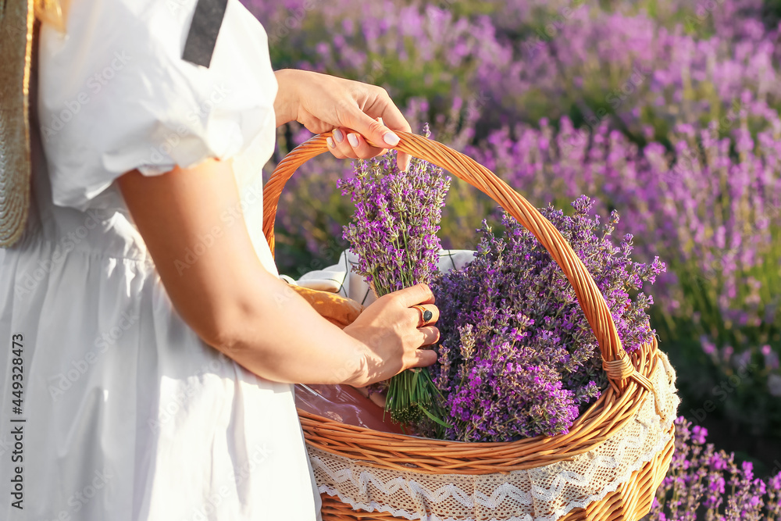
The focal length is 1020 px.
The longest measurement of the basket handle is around 43.0 cm.
